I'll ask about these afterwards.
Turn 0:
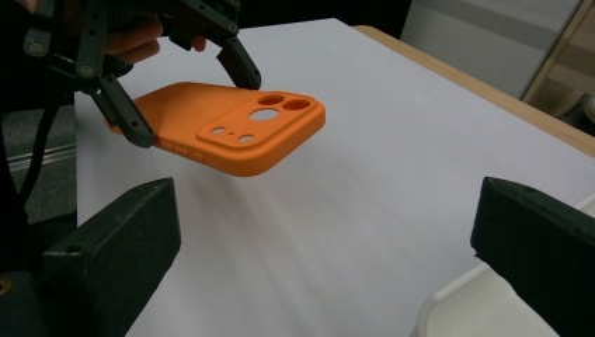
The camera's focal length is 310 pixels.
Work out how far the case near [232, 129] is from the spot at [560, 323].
Approximately 14.1 centimeters.
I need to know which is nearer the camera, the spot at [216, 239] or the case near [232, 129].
The case near [232, 129], I think.
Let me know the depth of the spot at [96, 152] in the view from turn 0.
I'd estimate 30.0 centimeters.
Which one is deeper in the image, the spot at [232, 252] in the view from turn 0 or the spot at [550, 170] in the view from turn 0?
The spot at [550, 170] in the view from turn 0, by depth.
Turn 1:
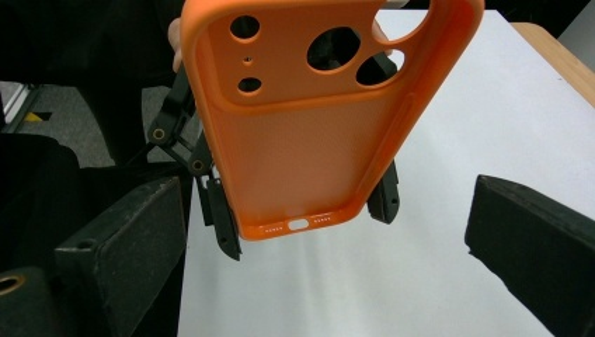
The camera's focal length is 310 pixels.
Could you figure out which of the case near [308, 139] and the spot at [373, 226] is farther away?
The spot at [373, 226] is more distant.
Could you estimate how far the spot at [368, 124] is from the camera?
It's roughly 11.6 centimeters from the lens.
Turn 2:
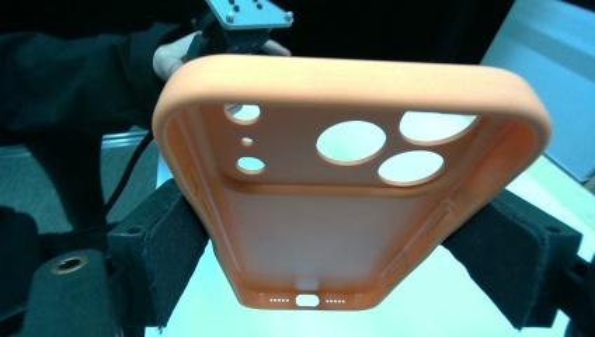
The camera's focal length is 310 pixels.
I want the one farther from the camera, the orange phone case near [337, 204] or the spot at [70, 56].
Farther: the spot at [70, 56]
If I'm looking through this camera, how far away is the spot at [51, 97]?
That's 32.4 centimeters.
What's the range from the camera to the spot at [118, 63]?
Its depth is about 31.2 centimeters.
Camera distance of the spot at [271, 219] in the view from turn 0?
It's 25.2 centimeters away.
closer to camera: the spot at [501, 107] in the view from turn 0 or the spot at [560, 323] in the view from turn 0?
That's the spot at [560, 323] in the view from turn 0.
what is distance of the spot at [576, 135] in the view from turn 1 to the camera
36.3 centimeters.
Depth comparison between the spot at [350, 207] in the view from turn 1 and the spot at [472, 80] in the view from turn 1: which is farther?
It would be the spot at [472, 80] in the view from turn 1.
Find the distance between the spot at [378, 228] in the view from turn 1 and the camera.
Looks like 27.4 centimeters.
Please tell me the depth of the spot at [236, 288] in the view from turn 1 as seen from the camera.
Roughly 23.5 centimeters.
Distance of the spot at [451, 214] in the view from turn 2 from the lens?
Roughly 8.1 centimeters from the viewpoint.
